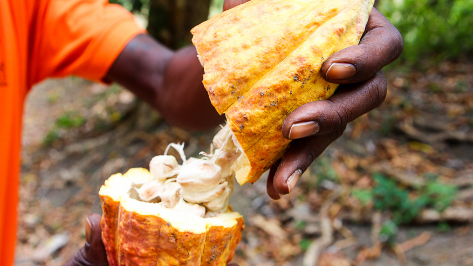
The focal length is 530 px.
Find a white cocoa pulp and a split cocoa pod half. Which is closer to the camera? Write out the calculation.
White cocoa pulp: pixel (193, 178), depth ~ 31.3 cm
Split cocoa pod half: pixel (275, 62), depth ~ 28.4 cm
Compare the depths: 28.4 < 31.3
Answer: split cocoa pod half
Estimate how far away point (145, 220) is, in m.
0.286
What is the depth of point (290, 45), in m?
0.286
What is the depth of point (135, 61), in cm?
43.7
